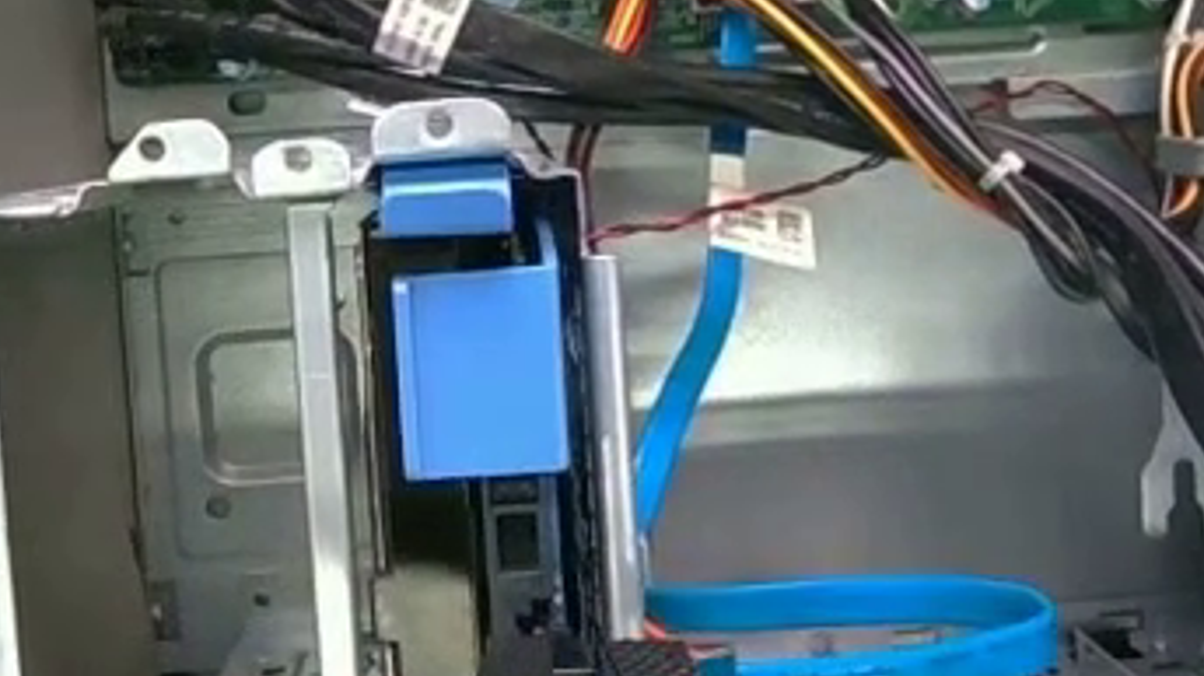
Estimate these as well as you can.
Prompt: How wide must the gripper open to fit around the blue block @ x=477, y=330?
Response: 0.8 inches

Prompt: what is distance of the blue block @ x=477, y=330 to the camera
Response: 6.9 inches

